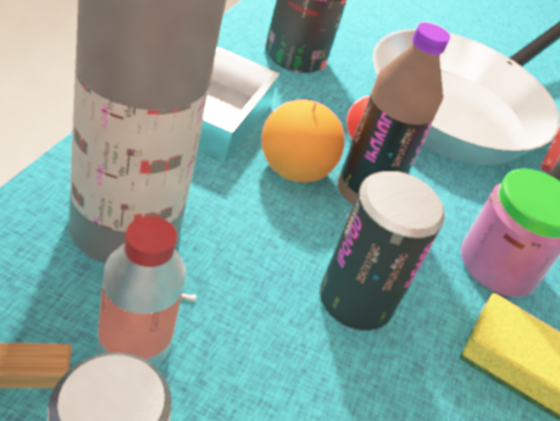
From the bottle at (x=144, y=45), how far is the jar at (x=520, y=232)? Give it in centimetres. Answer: about 34.2 cm
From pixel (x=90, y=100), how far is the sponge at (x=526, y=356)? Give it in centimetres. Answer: about 37.5 cm
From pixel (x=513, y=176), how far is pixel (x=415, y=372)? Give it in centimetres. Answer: about 19.3 cm
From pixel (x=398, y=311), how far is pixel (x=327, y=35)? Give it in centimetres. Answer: about 34.7 cm
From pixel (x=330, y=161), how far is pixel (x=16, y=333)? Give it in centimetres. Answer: about 29.0 cm
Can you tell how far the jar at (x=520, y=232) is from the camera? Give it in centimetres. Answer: about 55.1 cm
